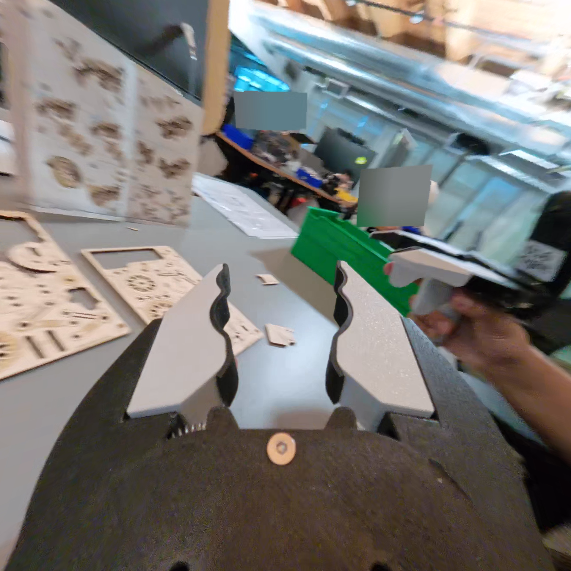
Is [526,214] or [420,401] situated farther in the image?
[526,214]

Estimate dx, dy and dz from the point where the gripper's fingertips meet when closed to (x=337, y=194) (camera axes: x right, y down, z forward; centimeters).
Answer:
(83.3, -145.8, 371.6)

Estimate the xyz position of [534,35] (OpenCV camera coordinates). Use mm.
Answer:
(2963, -2970, 2847)

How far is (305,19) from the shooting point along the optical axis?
14.553 ft

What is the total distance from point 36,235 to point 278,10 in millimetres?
6913

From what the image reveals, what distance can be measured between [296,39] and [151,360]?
689.2cm

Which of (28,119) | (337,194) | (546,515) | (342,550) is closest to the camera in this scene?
(342,550)

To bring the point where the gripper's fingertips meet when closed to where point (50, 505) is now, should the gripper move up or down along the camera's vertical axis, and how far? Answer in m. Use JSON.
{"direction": "down", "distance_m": 0.056}

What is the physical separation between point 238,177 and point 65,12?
2.62m

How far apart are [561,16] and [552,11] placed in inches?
4.24

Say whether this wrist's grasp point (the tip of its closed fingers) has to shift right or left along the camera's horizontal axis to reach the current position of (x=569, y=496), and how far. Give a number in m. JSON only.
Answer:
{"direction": "right", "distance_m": 0.329}

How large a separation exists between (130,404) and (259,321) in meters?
0.21

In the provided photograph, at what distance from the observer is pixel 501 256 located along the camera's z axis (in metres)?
4.85

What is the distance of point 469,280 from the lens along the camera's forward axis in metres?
0.20

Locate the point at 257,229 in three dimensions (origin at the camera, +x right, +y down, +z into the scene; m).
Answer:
(-0.062, -0.122, 0.524)

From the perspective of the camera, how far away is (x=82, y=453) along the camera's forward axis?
0.05 metres

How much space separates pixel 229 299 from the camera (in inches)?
10.95

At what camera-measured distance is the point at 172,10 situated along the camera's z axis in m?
0.28

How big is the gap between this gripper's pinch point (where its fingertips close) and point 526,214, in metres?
7.01

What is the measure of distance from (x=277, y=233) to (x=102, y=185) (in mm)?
364

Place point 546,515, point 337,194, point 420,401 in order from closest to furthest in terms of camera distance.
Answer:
point 420,401, point 546,515, point 337,194

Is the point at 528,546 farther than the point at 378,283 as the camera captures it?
No

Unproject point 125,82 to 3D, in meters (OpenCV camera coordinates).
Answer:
(-0.165, -0.209, 0.247)

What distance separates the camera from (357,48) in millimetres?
4161

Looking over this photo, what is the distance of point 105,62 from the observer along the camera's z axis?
227mm

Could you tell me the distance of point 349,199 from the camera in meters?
4.09
